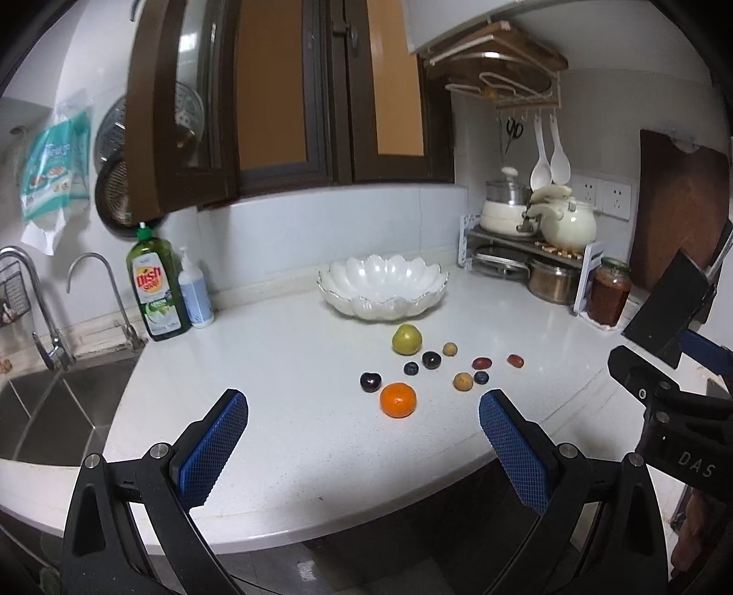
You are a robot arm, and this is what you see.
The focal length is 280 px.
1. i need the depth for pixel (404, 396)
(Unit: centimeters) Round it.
32 cm from the camera.
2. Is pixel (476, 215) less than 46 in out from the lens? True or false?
True
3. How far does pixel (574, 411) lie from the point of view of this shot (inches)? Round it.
It's about 11 in away.
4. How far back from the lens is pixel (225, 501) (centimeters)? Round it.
Around 21 cm.
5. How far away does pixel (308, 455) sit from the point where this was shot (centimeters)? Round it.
About 28 cm from the camera.
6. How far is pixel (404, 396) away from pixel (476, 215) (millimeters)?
About 643 mm apart.
